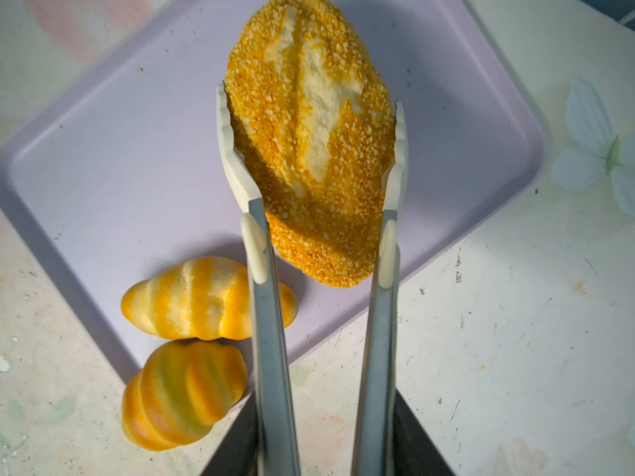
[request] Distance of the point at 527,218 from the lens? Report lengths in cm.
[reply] 22.2 cm.
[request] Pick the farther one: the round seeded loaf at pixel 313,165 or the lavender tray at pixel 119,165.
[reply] The lavender tray.
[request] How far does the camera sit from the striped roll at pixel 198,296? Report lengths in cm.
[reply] 18.6 cm.
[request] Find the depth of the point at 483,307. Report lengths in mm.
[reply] 223 mm.
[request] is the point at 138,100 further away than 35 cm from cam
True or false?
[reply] False.
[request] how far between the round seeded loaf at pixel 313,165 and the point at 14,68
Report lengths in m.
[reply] 0.282 m.
